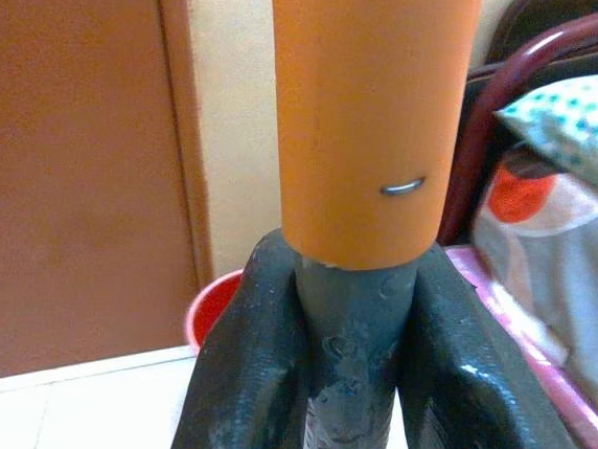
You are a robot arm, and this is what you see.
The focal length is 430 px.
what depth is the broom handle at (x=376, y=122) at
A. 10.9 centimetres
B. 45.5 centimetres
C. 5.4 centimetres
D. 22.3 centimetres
C. 5.4 centimetres
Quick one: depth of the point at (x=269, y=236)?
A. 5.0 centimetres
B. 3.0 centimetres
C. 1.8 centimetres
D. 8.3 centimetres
D. 8.3 centimetres
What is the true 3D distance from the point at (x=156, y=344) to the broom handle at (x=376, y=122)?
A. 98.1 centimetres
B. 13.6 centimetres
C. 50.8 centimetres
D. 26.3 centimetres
A. 98.1 centimetres
